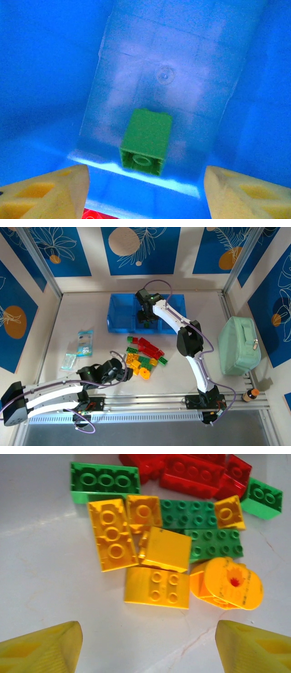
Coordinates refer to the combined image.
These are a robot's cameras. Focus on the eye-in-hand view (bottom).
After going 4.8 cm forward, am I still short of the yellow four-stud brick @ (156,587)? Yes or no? Yes.
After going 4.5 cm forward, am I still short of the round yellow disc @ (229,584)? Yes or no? Yes.
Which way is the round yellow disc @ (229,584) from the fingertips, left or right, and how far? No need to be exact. 3 in to the right.
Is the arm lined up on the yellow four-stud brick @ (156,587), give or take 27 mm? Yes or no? Yes.
